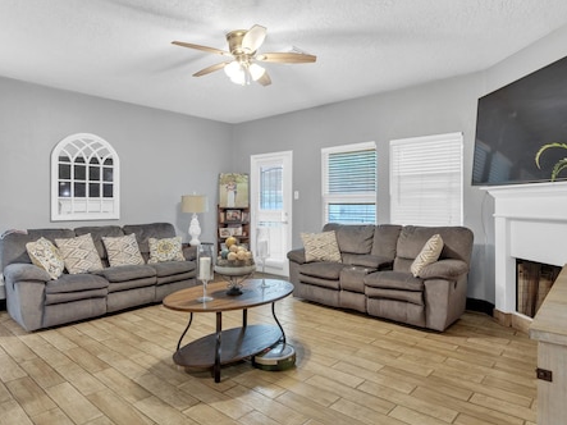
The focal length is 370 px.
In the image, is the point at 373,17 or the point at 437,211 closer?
the point at 373,17

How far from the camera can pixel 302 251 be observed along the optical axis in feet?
16.1

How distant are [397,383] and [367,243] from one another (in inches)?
91.2

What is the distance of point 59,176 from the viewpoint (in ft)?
15.3

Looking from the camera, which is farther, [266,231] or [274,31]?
[266,231]

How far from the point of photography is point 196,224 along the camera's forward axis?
579 centimetres

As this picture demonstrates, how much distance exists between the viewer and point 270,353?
112 inches

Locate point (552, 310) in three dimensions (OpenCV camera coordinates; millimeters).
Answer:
(811, 299, 1174)

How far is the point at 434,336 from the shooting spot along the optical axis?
353 centimetres

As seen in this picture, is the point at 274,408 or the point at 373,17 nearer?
the point at 274,408

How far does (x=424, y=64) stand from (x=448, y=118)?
2.68 ft

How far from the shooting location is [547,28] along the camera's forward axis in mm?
3396

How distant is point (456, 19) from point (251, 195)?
14.0 ft

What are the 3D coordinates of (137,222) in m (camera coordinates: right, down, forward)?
(-2.21, 0.15, 5.48)

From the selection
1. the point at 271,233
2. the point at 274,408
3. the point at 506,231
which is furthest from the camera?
the point at 271,233

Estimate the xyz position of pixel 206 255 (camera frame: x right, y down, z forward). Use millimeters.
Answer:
(-611, 340, 2890)

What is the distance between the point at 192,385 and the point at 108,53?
10.4 ft

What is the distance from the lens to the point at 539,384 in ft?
3.29

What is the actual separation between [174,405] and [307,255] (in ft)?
9.23

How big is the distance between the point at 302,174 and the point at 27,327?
4.15 m

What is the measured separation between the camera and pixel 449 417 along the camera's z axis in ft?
7.09

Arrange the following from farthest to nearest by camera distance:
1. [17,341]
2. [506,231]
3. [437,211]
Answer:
[437,211], [506,231], [17,341]

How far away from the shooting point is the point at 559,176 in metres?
3.18
